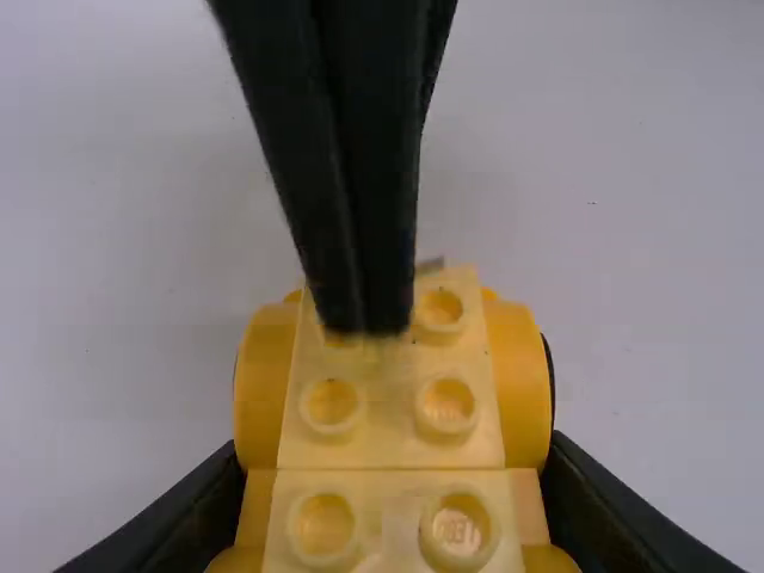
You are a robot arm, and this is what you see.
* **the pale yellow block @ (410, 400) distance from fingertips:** 1.2in
